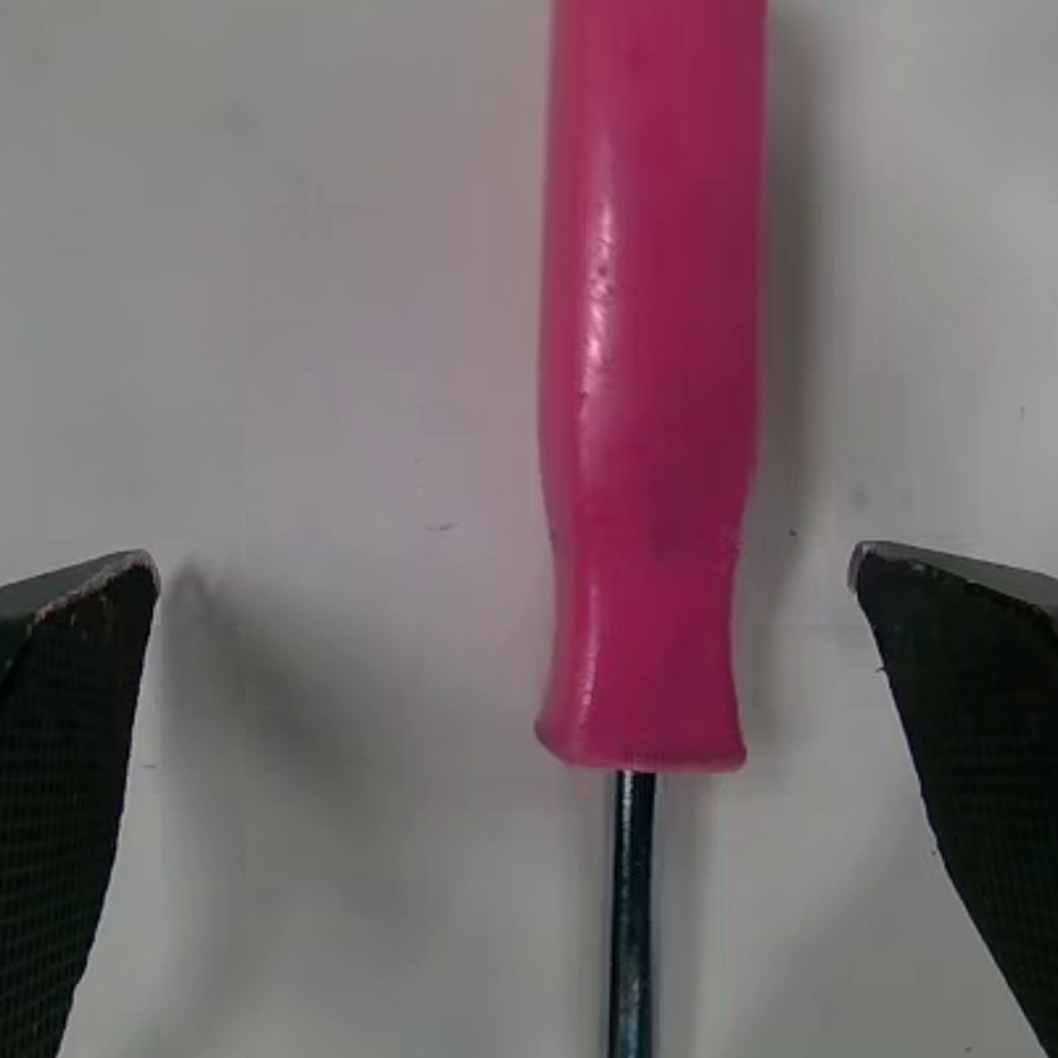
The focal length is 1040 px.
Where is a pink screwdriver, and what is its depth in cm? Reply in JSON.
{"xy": [658, 88], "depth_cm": 9.3}
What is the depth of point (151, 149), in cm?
11.2
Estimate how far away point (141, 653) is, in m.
0.096
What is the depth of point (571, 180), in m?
0.095
